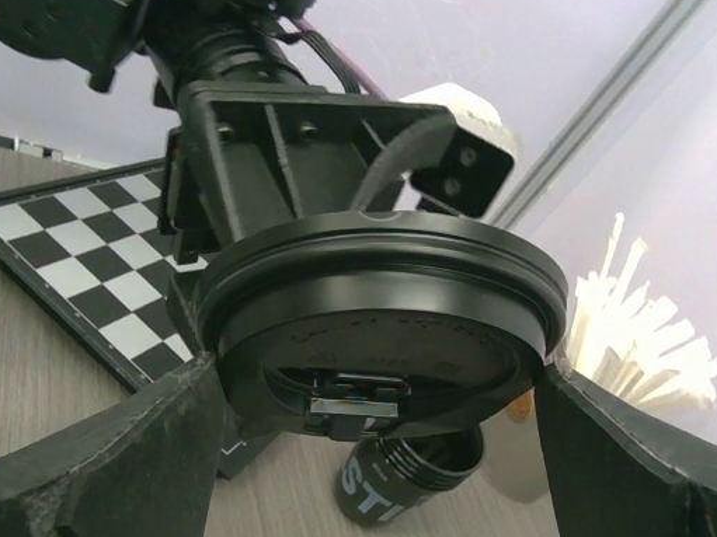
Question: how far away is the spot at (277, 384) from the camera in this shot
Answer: 140 mm

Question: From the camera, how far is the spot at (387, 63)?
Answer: 741 mm

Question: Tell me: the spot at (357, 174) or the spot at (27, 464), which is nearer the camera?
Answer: The spot at (27, 464)

